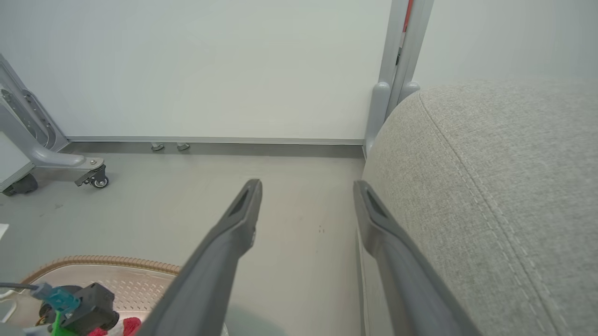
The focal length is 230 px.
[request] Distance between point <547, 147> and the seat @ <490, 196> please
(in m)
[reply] approximately 0.057 m
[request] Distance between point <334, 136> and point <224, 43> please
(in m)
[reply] approximately 0.348 m
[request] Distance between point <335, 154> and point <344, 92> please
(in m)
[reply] approximately 0.206 m
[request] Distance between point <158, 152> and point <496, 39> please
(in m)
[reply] approximately 0.938 m
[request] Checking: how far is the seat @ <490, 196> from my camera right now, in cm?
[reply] approximately 14.1 cm
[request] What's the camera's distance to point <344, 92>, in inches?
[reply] approximately 21.5 in
